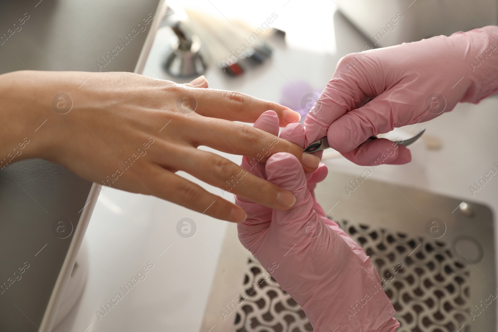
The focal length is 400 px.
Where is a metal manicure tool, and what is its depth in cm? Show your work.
Pixel: (325, 142)
Edge pixels: (304, 150), (425, 131)
Size in pixels = sqrt((425 - 304)**2 + (150 - 131)**2) = 122 px
Real size ~ 7.5 cm
Distance = focal length * real size / size in pixels = 400 * 7.5 / 122 = 24.6 cm
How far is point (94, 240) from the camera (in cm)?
32.9
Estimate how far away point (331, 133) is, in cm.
24.3
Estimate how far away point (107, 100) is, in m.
0.241
